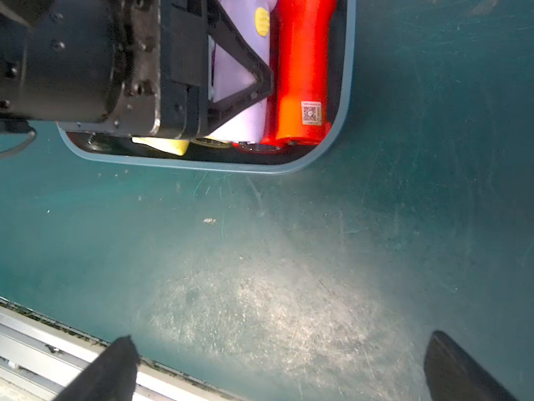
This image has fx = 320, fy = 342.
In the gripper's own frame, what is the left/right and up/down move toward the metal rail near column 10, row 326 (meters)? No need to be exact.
0.28 to the left, 0.20 down
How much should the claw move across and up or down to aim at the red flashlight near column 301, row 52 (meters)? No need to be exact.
0.02 to the right, 0.06 up
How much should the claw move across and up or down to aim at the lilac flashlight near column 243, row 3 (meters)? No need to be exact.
0.02 to the left, 0.09 up
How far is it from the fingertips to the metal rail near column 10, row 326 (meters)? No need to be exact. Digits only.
0.38
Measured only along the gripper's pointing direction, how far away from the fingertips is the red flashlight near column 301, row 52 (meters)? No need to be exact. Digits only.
0.18
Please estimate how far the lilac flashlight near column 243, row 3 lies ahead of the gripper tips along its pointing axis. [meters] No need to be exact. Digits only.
0.18
